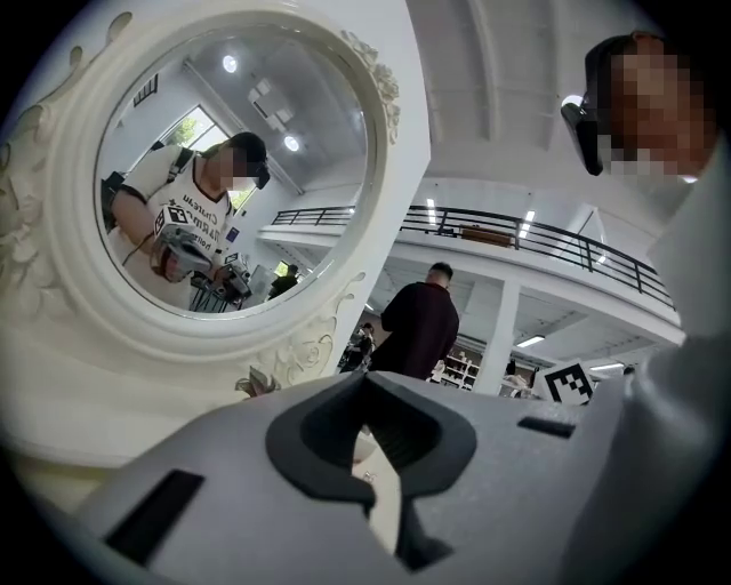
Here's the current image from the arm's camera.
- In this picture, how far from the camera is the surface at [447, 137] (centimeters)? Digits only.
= 312.2
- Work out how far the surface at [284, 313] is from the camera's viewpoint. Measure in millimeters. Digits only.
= 275
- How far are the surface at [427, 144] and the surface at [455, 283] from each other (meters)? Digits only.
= 2.841
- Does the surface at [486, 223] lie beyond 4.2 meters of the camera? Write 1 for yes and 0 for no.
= 0
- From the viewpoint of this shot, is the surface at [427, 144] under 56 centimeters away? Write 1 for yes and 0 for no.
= 0
